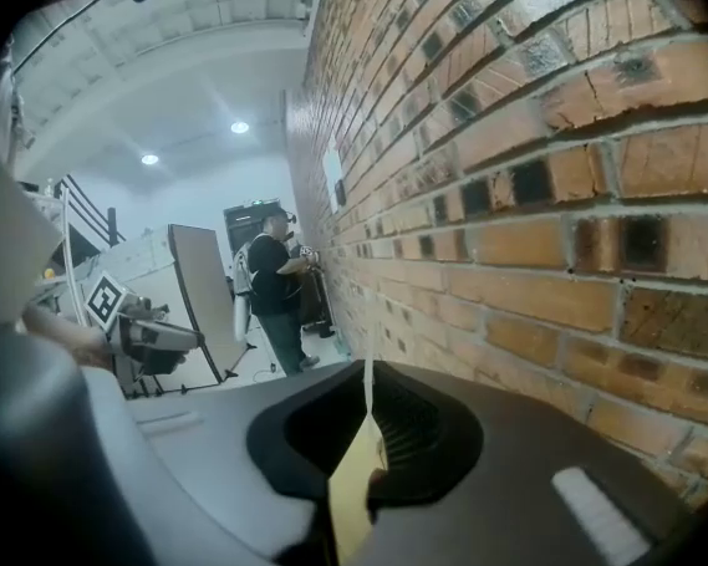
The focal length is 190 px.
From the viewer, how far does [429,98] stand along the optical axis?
19.3cm

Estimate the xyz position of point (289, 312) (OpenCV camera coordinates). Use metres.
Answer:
(-0.536, 0.249, 1.523)

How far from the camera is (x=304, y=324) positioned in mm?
2782

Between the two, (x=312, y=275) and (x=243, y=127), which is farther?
(x=243, y=127)

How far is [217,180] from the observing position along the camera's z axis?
420.3 cm

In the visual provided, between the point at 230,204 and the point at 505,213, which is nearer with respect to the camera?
the point at 505,213

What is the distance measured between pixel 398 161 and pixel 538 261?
0.998ft

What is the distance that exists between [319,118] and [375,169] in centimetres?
71.6

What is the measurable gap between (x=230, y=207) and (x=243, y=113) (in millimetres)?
2632

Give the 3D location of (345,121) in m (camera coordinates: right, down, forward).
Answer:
(-0.039, -0.532, 0.496)

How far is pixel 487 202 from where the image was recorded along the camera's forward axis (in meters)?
0.183

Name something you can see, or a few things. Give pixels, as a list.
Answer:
- card (368, 386)

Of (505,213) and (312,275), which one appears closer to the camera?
(505,213)

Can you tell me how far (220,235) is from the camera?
4715mm

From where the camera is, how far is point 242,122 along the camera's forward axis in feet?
12.551

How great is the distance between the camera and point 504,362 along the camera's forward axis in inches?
8.36

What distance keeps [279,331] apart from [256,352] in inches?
55.80

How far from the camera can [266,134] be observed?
167.55 inches
